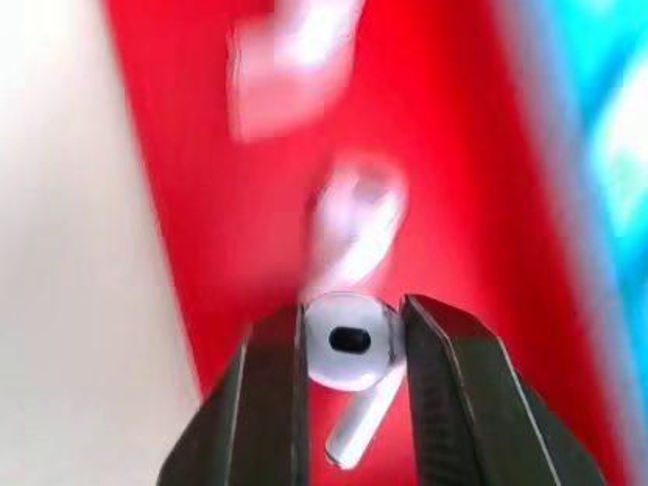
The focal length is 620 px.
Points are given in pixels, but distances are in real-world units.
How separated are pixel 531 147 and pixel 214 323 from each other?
100 millimetres

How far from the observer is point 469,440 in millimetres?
64

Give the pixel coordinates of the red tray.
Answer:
(239, 223)

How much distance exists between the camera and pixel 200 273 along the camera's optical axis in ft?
0.539

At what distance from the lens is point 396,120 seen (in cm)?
17.1

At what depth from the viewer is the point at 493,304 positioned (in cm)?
16.8

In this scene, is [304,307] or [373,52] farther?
[373,52]

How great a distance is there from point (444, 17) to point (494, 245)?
64mm

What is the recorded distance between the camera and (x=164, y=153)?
0.165 metres

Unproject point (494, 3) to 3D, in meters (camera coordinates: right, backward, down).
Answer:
(0.047, -0.171, -0.066)

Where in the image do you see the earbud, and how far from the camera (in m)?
(349, 348), 0.102 m

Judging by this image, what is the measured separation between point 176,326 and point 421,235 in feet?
0.232

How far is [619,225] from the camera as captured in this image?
6.87 inches

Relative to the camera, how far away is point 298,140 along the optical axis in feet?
0.554

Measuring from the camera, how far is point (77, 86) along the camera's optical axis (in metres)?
0.167

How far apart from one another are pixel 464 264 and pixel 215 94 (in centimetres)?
8.2

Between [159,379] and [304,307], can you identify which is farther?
[159,379]

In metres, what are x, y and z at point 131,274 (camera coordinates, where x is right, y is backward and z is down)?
(-0.052, -0.164, 0.009)
